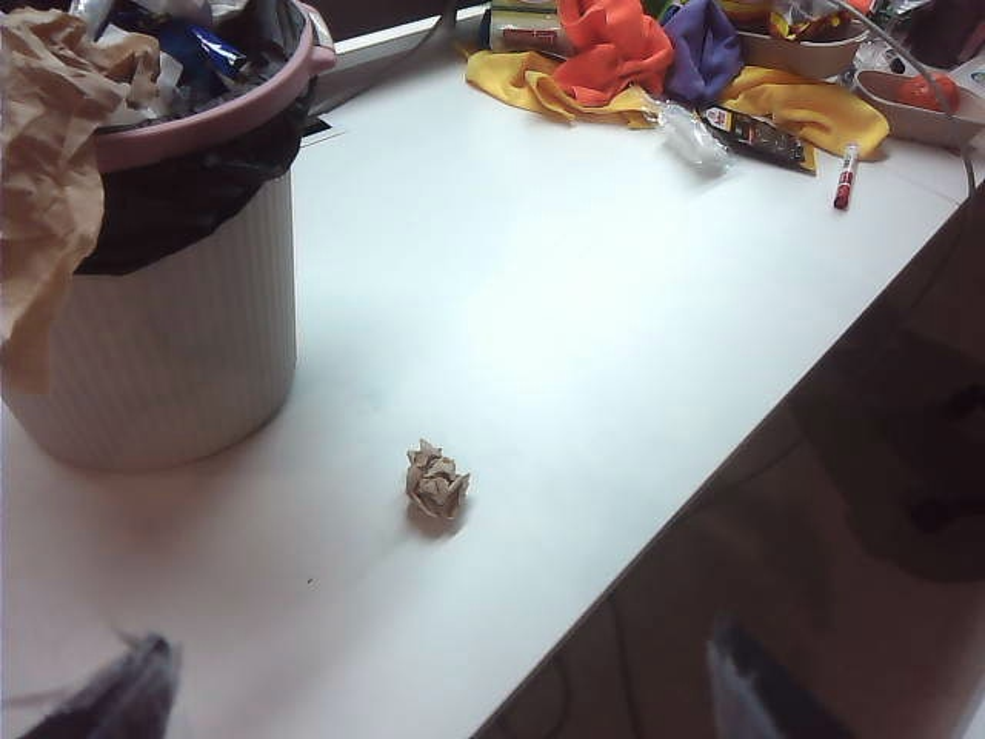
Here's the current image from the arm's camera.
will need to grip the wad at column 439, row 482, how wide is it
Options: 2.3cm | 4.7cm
4.7cm
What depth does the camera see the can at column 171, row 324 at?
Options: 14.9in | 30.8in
14.9in
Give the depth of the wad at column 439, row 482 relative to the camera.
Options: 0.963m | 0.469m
0.469m
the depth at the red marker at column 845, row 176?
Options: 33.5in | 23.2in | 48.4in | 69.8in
33.5in
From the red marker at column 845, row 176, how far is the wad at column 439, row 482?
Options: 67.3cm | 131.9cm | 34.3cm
67.3cm
